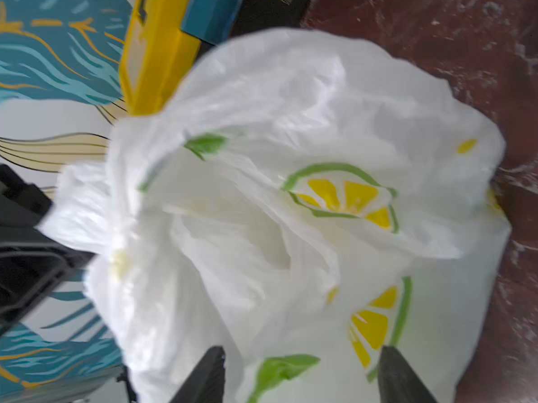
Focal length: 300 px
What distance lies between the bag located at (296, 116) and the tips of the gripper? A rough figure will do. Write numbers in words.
Eight centimetres
